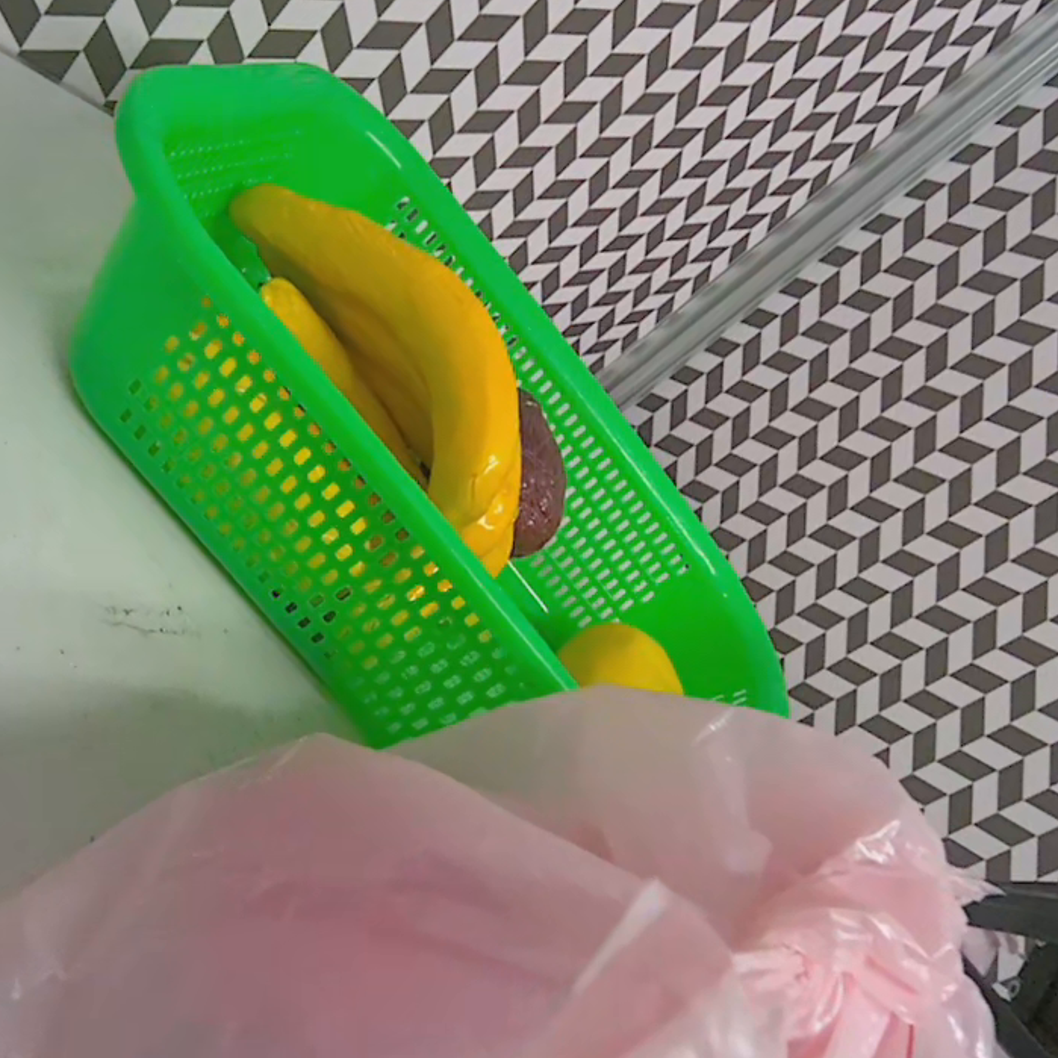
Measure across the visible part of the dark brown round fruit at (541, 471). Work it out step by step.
Physical span ≈ 6.5 cm
Edges: (538, 549), (544, 415)
Apparent span = √((544 - 538)² + (549 - 415)²) = 134 px
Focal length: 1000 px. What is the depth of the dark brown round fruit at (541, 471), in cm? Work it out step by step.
Depth = focal length × physical span / apparent span = 1000 × 6.5 / 134 = 48.5 cm
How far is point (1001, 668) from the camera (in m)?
0.777
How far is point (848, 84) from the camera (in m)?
0.752
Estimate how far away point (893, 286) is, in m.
0.856
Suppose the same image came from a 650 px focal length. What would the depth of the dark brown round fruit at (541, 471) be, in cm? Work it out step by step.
Depth = focal length × physical span / apparent span = 650 × 6.5 / 134 = 31.5 cm
